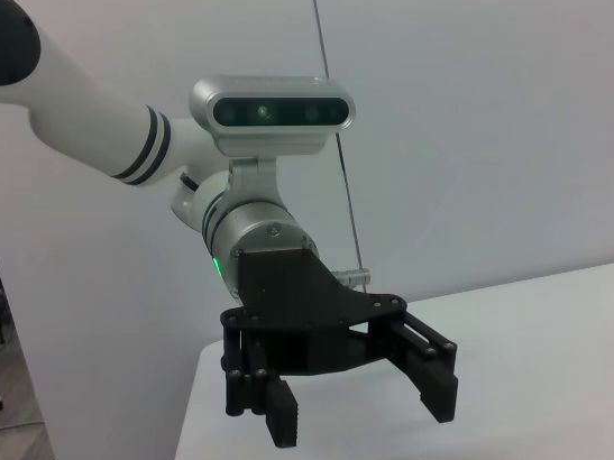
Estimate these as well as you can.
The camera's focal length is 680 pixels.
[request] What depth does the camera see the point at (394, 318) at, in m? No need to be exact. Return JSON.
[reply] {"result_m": 0.37}
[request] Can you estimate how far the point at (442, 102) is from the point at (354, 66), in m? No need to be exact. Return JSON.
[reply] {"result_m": 0.11}
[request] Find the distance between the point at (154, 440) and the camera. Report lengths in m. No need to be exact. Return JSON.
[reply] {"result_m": 0.83}
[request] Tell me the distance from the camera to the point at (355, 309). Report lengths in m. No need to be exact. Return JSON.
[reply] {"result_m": 0.36}
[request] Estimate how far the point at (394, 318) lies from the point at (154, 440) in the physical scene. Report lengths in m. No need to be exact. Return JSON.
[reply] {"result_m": 0.56}
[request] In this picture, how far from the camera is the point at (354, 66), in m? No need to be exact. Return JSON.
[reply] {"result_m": 0.77}
